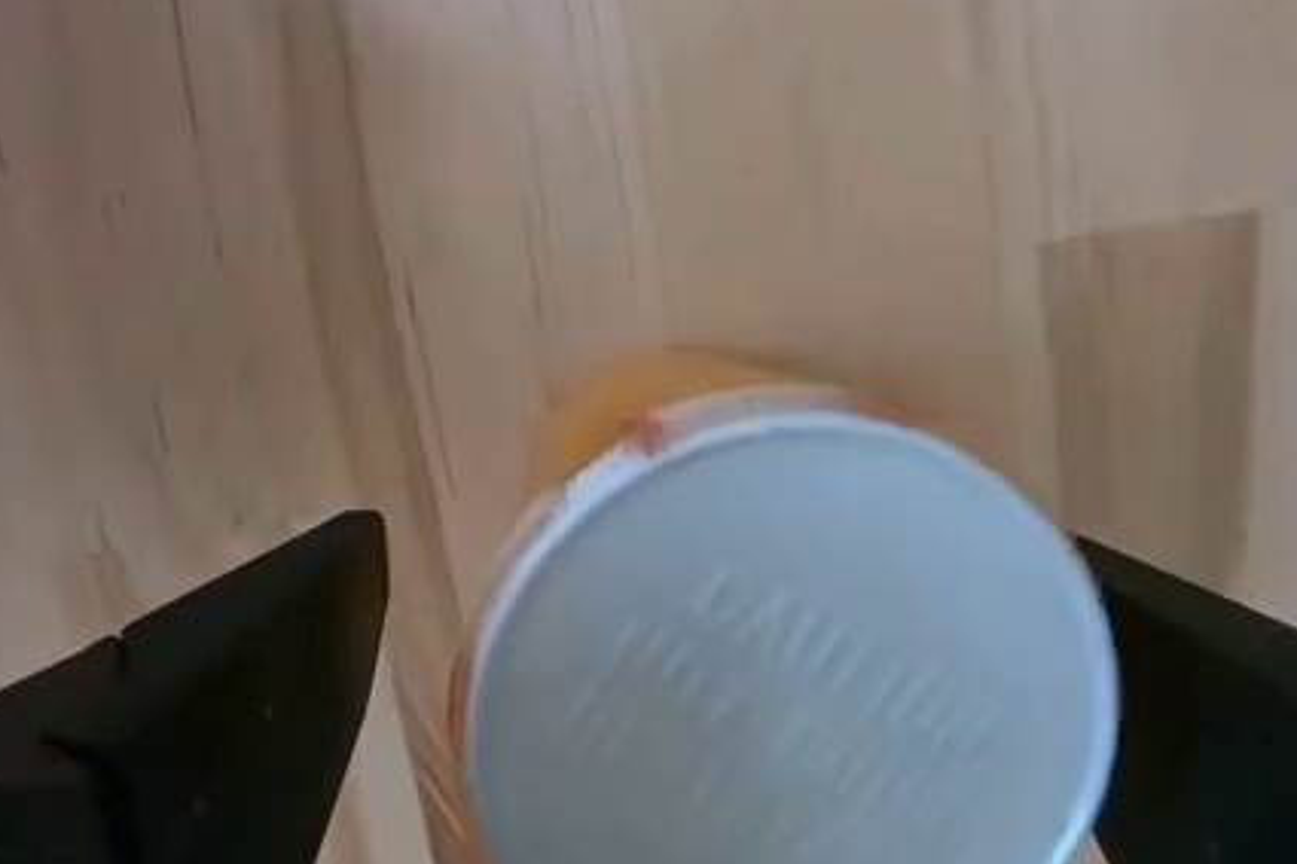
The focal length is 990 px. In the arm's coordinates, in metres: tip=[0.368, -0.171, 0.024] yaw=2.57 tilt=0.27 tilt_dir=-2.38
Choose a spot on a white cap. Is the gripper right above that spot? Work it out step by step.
White cap: pixel (791, 737)
Going straight down, the gripper lands at: (710, 572)
Error right in the image ≈ -0.001 m
Error up in the image ≈ -0.001 m
Image right, in the arm's axes = (cos(yaw), sin(yaw)) = (cos(2.57), sin(2.57)) = (-0.841, 0.541)
Image up, in the arm's axes = (-sin(yaw), cos(yaw)) = (-0.541, -0.841)
Move = error right · image right + error up · image up = -0.001 · (-0.841, 0.541) + (-0.001) · (-0.541, -0.841) = (0.001, 0.000) m
Goal = tip + move = (0.368, -0.171) + (0.001, 0.000) = (0.369, -0.171) m
Length of the move = √(0.001² + 0.000²) = 0.001 m
Lined up (within 0.02 m)? 0.001 < 0.02, so yes
